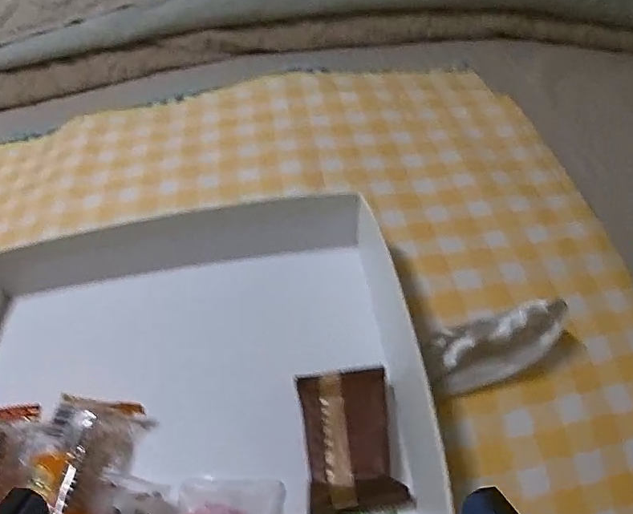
Give me the depth of the white tray at (x=181, y=248). Give it in centimeters. A rough figure will do. Format: JSON

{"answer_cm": 37}

Based on this photo, what's the distance between the spot at pixel (x=513, y=503) and the spot at pixel (x=458, y=60), in centimeters? A rough figure will do. Format: JSON

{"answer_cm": 63}

Point to the yellow checked cloth, then give the depth in centimeters. Format: JSON

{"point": [544, 208], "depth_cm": 42}

Give the 3D distance separating the spot at pixel (x=37, y=68) and the spot at pixel (x=317, y=59). Give it in centimeters. A rough figure will do. Format: JSON

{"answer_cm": 46}

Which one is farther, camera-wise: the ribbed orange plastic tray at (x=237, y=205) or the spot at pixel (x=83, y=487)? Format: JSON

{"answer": null}

